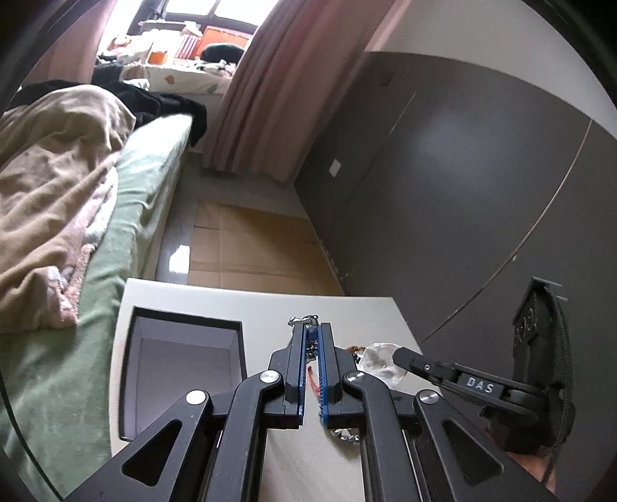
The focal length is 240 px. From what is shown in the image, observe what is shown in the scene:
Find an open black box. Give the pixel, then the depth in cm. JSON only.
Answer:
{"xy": [181, 359], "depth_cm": 19.9}

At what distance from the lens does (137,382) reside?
158 mm

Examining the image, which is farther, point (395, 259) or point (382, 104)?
point (382, 104)

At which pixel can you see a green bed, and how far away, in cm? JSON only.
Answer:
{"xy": [150, 174], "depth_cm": 41.0}

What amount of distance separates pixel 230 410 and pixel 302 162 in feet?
5.53

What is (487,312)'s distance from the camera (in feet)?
1.71

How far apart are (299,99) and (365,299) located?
1.32 m

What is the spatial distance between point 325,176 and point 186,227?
2.716ft

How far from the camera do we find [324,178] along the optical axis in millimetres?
1331

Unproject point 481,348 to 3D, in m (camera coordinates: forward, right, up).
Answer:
(0.517, 0.482, -0.225)

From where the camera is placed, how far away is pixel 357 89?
1.10 meters

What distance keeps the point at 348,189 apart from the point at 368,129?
33.6 cm

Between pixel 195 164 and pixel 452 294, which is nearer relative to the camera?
pixel 452 294

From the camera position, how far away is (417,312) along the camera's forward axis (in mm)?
740

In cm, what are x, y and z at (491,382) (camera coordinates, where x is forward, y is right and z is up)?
(10.0, 10.9, -6.9)

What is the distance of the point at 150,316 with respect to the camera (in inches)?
6.69

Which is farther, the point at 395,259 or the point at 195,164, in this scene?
the point at 195,164

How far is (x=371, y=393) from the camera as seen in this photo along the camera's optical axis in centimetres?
6.9

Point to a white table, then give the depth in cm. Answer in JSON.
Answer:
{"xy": [355, 309], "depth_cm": 36.8}

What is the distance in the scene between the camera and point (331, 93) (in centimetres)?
115.9
